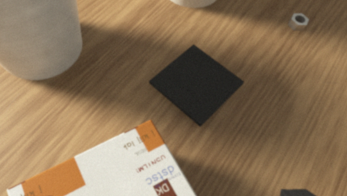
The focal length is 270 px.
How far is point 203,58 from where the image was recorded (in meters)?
0.20

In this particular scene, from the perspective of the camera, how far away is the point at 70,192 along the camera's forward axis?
11.0 centimetres

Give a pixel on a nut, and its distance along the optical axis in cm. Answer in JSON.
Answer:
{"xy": [298, 21], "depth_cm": 23.4}

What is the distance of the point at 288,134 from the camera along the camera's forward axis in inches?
7.12

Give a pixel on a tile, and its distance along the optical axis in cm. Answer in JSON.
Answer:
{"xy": [196, 84], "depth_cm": 19.0}

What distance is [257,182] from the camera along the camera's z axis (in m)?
0.16

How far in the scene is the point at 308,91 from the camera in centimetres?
20.0

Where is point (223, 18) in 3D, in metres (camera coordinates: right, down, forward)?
(0.042, -0.067, 0.230)

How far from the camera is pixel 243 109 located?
187 millimetres

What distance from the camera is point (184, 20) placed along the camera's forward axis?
22.5 centimetres

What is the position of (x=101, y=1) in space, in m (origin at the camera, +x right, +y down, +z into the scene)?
(-0.062, -0.082, 0.228)

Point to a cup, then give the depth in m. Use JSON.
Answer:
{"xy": [4, 4], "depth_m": 0.121}

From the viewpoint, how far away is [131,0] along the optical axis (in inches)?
9.13
